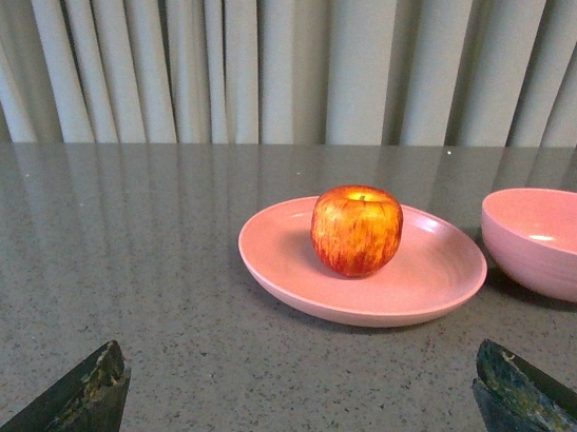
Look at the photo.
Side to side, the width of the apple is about 3 inches.
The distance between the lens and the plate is 14 inches.
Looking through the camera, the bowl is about 11 inches away.
